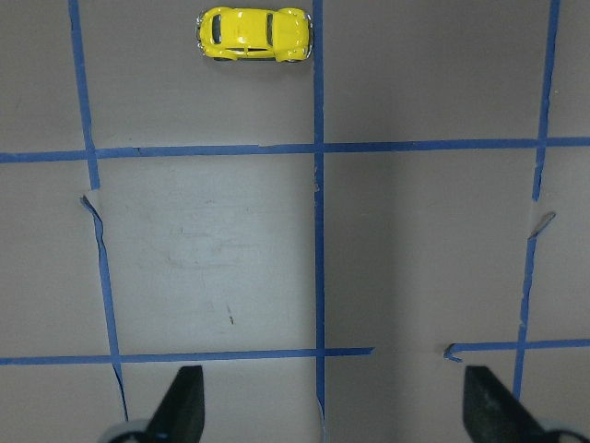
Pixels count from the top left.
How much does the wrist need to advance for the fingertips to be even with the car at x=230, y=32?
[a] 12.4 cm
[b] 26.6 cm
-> b
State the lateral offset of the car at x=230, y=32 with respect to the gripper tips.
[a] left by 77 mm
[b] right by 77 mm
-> a
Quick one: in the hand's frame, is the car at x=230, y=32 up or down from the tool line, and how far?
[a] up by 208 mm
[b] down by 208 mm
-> a
